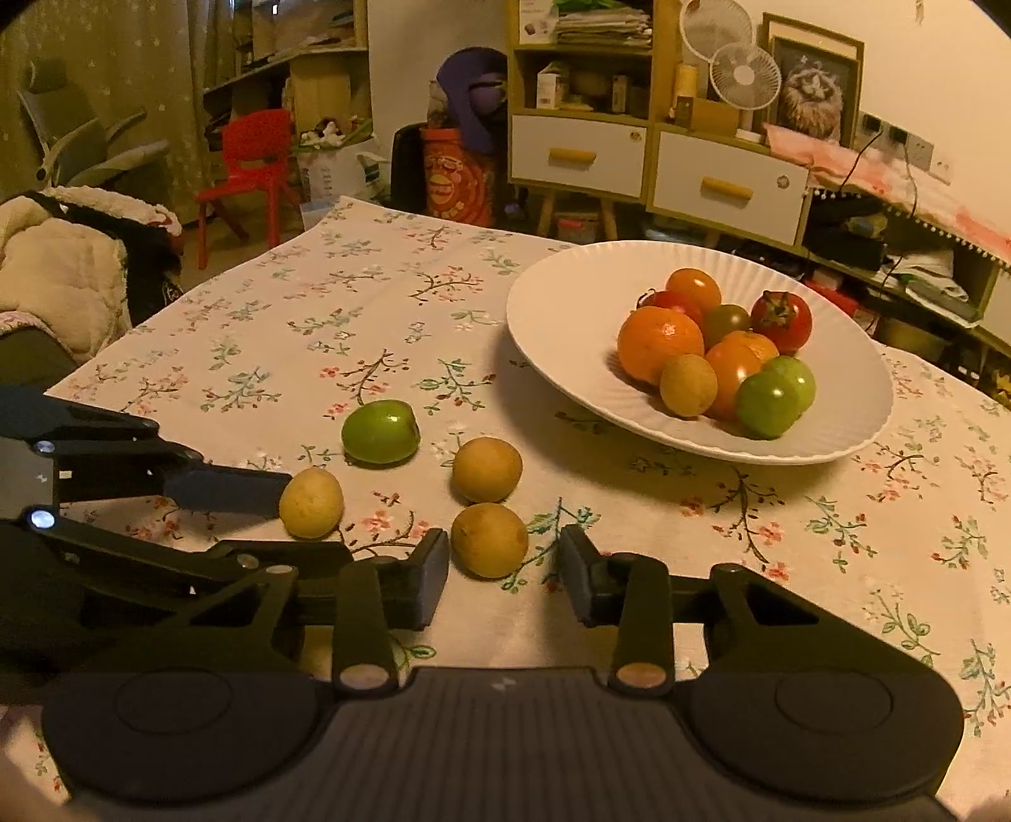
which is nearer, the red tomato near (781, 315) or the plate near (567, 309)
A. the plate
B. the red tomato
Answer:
B. the red tomato
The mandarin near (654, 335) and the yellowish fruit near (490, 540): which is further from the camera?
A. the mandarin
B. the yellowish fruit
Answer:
A. the mandarin
